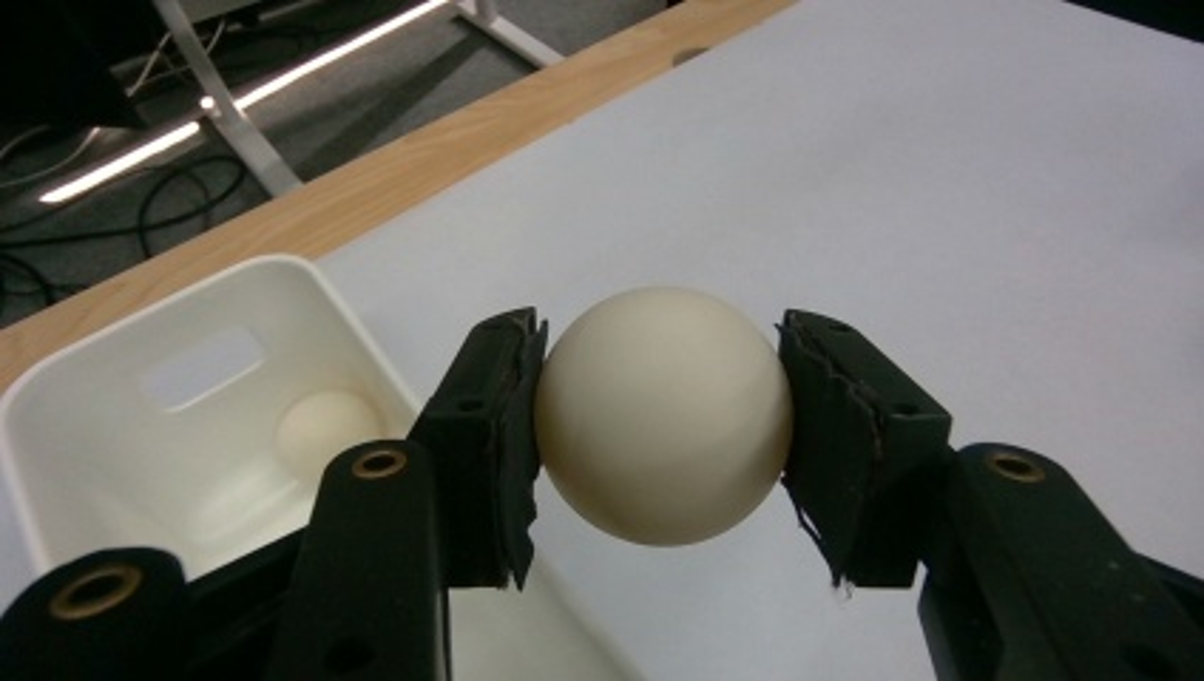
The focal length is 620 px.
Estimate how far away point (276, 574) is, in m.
0.068
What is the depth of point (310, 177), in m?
1.408
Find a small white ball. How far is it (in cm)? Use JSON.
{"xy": [327, 424], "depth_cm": 24.3}
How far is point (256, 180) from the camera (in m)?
1.383
